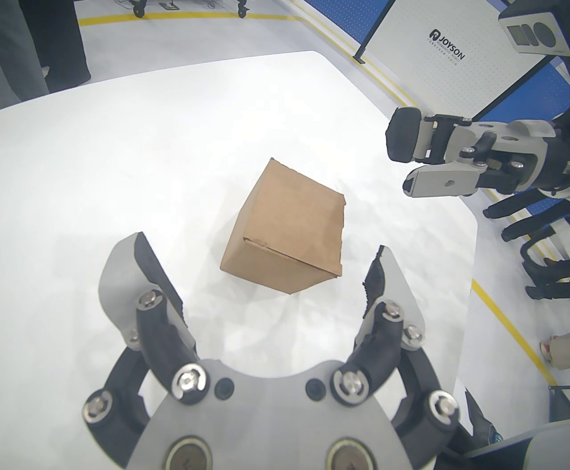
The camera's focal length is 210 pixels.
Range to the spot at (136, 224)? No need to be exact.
191 mm
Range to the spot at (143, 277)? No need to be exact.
76 mm
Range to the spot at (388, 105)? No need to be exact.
2193 mm
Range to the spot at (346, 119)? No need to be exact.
431 mm
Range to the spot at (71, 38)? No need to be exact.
733 mm
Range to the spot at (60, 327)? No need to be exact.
141 mm
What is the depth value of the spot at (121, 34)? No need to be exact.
1151 mm
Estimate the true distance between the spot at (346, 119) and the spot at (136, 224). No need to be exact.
433 mm
